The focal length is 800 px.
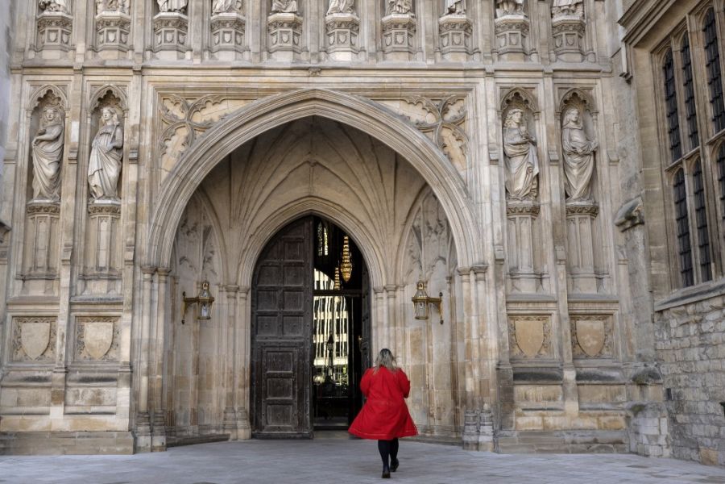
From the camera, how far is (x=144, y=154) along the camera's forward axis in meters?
13.8

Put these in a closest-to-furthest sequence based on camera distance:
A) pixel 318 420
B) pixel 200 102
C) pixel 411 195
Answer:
pixel 200 102 < pixel 411 195 < pixel 318 420

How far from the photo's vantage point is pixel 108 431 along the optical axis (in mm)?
12727

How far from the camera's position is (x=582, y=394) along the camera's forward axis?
13227 millimetres

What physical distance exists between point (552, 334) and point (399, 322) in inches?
153

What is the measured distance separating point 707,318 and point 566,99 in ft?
16.4

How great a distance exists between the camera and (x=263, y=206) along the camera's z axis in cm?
1695

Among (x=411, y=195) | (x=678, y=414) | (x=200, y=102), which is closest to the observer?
(x=678, y=414)

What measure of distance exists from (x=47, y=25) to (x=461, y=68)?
738 centimetres

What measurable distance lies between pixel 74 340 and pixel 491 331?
691cm

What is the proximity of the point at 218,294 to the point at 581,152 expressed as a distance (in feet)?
25.2

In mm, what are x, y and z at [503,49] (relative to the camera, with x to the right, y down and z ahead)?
(2533, -3462, 14352)

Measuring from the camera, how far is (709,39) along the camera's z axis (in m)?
11.5

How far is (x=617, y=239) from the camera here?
1374 centimetres

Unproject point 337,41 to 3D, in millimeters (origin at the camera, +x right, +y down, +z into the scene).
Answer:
(-444, -3617, 14391)

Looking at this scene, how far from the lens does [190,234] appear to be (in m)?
15.8

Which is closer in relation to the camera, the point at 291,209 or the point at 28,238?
the point at 28,238

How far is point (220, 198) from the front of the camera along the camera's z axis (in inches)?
650

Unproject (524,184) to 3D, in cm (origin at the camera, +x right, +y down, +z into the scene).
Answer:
(281, -100, 1384)

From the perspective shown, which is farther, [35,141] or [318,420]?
[318,420]

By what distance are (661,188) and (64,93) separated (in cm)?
1019

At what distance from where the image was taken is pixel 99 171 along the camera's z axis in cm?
1356

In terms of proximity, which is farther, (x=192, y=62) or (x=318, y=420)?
(x=318, y=420)
